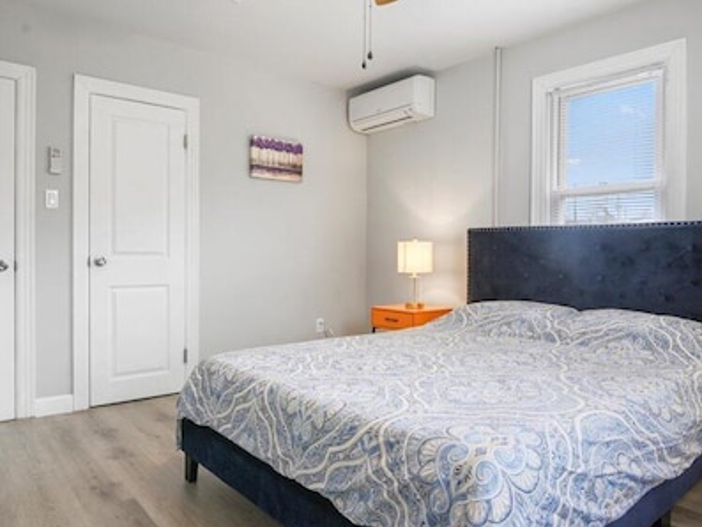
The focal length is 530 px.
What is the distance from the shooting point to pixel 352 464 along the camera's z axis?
1488mm

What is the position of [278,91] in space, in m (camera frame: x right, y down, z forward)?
(-0.60, -1.43, 4.40)

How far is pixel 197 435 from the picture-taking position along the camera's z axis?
2.31 metres

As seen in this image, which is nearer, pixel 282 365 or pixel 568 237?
pixel 282 365

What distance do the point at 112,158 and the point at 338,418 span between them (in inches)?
109

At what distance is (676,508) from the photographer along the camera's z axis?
2220 mm

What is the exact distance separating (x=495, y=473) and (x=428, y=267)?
291 centimetres

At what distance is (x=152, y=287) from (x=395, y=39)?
2426 mm

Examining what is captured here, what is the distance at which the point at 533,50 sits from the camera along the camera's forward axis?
3.65m

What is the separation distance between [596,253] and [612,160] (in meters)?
0.64

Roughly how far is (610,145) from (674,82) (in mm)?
482

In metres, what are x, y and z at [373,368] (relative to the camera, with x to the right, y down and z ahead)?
(0.09, 0.42, 2.14)

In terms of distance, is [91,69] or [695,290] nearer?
[695,290]

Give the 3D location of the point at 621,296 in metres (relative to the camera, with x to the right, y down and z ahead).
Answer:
(1.53, 0.18, 3.01)

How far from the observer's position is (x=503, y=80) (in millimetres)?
3829

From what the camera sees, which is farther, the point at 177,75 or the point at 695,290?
the point at 177,75

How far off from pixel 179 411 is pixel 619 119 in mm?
3014

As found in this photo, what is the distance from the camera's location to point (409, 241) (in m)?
4.37

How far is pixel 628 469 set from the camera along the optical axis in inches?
60.6

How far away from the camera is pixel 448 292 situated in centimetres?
426

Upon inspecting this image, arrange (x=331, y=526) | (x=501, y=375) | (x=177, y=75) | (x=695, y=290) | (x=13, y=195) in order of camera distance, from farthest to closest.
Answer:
(x=177, y=75), (x=13, y=195), (x=695, y=290), (x=501, y=375), (x=331, y=526)

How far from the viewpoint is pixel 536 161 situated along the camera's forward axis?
3613 mm

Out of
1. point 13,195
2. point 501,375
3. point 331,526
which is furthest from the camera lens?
point 13,195
